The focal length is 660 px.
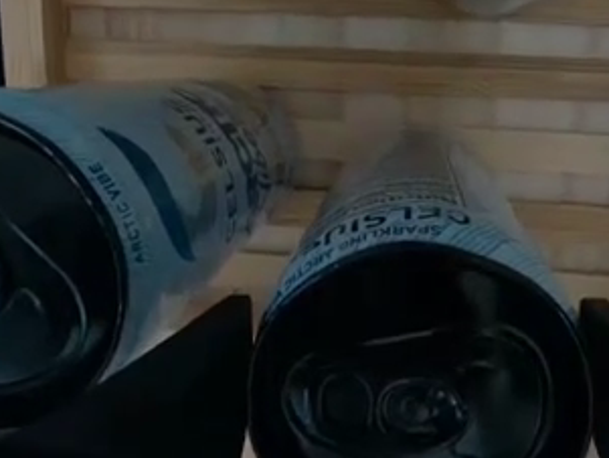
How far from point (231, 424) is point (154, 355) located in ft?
0.057

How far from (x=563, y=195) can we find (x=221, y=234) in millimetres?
149

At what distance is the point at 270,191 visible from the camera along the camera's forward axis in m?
0.204

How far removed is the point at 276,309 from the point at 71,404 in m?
0.038

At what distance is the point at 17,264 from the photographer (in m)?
0.110

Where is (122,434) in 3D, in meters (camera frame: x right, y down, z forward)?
(-0.017, 0.019, 0.063)

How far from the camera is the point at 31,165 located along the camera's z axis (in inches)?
4.18

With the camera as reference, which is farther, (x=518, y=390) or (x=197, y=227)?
(x=197, y=227)

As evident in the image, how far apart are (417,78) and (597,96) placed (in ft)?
0.218

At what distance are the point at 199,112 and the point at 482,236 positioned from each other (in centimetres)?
8.7

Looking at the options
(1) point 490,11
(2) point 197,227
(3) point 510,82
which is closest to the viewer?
(2) point 197,227

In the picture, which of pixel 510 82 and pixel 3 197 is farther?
pixel 510 82

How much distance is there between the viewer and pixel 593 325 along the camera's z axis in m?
0.095

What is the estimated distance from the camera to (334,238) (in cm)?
11.0

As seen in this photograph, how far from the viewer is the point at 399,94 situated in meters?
0.244

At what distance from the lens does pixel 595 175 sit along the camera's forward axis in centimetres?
23.7

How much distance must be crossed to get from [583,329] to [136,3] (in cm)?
21.3

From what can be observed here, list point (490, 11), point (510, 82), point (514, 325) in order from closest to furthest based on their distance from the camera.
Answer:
point (514, 325) < point (490, 11) < point (510, 82)

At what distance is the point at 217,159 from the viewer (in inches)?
6.09

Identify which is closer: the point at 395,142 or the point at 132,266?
the point at 132,266

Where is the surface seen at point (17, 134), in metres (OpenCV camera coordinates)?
(-0.044, -0.015, 0.105)

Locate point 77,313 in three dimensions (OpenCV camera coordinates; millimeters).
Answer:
(-36, 14, 110)

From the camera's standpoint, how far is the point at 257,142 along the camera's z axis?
0.194 meters
